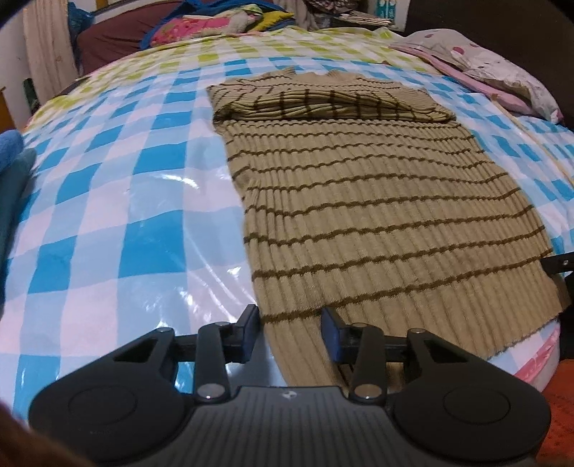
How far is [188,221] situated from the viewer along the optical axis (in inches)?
7.92

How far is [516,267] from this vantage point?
0.18 metres

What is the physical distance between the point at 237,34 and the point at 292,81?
92.2cm

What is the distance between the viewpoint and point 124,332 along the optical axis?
0.15m

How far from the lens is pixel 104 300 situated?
0.16m

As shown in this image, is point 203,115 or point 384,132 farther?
point 203,115

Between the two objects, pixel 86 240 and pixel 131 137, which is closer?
pixel 86 240

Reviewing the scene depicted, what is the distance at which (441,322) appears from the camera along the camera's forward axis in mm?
150

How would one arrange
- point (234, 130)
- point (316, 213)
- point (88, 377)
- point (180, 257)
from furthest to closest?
point (234, 130), point (316, 213), point (180, 257), point (88, 377)

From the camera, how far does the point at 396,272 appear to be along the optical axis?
173 mm

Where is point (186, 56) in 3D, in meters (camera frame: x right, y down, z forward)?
(-0.322, -0.603, 0.626)

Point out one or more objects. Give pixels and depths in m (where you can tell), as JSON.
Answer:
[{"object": "pink-spotted pillow", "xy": [502, 75]}, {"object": "glossy plastic sheet", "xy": [118, 200], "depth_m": 0.210}, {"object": "tan ribbed sweater", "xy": [387, 215], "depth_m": 0.205}]

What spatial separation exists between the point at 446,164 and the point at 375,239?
0.539ft

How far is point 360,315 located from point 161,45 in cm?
196.2

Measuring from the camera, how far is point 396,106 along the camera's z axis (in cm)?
29.7

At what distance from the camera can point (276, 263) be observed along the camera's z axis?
17.5cm

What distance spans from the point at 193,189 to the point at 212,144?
2.92 inches

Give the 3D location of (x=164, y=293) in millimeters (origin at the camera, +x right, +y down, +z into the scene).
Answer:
(-84, 29, 165)
